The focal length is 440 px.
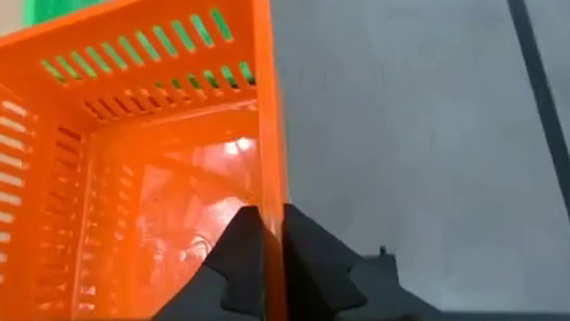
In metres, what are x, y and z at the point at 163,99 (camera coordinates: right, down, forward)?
(-0.049, -0.025, 0.173)

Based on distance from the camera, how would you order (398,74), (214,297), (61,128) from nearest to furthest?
(214,297) → (61,128) → (398,74)

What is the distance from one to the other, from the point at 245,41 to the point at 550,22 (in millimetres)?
1592

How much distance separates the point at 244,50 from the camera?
0.155 meters

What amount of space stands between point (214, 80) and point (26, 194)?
0.274 feet

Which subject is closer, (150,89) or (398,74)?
(150,89)

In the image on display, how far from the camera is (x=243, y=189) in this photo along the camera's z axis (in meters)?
0.161

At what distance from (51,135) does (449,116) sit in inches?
49.78

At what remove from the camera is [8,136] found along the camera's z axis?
0.494 feet

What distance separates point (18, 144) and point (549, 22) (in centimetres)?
163.7

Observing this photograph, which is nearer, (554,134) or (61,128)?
(61,128)

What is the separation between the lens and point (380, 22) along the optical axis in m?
1.306

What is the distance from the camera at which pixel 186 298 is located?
0.208 feet

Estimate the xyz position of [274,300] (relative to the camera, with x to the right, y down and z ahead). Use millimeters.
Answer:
(-2, 28, 89)

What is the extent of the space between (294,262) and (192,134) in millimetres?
105

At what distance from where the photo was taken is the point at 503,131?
1341 mm

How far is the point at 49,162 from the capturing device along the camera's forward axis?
165 millimetres

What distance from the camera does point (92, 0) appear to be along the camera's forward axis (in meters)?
0.266

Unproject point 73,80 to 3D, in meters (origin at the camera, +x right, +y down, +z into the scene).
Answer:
(-0.083, -0.031, 0.162)

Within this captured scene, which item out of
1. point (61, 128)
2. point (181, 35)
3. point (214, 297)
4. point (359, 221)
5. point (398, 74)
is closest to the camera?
point (214, 297)

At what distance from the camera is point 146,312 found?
156 millimetres

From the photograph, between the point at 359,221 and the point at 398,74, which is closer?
the point at 359,221

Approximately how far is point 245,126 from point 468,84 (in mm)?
1309
